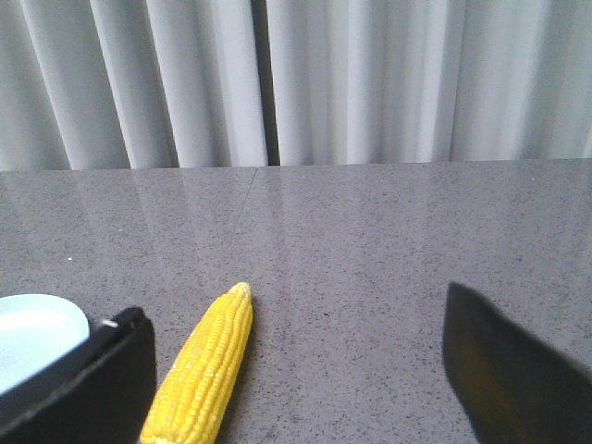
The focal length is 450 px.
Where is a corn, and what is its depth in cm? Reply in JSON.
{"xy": [186, 413], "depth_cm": 31.0}
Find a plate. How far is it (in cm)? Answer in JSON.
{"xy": [42, 326], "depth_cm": 45.5}
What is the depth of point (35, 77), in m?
0.761
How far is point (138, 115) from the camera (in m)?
0.763
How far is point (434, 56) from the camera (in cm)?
68.2
